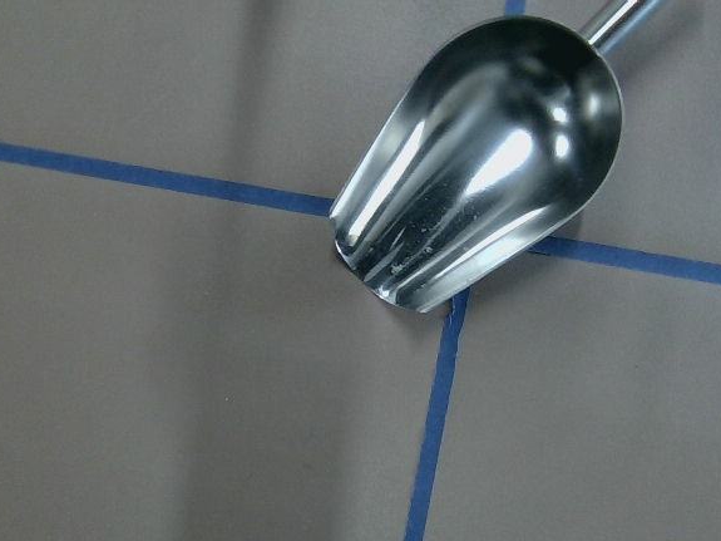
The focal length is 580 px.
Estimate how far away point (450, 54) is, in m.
0.276
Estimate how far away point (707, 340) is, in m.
0.302
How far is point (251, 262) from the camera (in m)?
0.318
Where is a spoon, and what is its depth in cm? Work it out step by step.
Pixel: (497, 144)
Edge pixels: (418, 77), (588, 199)
Size in pixels = √((588 − 418)² + (199 − 77)²) = 209 px
Actual size ≈ 10.0 cm
Depth = focal length × actual size / size in pixels = 580 × 10.0 / 209 = 27.8 cm
